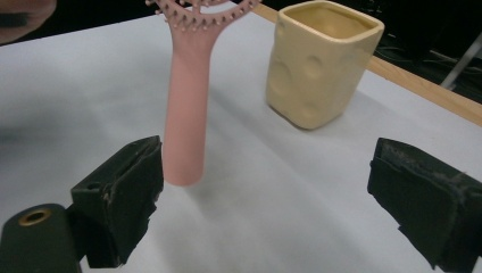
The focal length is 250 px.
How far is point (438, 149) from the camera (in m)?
0.277
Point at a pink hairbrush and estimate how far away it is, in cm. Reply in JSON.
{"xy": [190, 99], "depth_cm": 15.9}
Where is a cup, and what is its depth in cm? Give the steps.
Location: (316, 22)
Edges: (274, 43), (358, 82)
Size in pixels = √((358 - 274)² + (82 - 43)²) = 93 px
True size ≈ 10.0 cm
Depth = focal length · true size / size in pixels = 250 · 10.0 / 93 = 26.9 cm
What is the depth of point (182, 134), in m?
0.166
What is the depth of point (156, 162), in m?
0.086
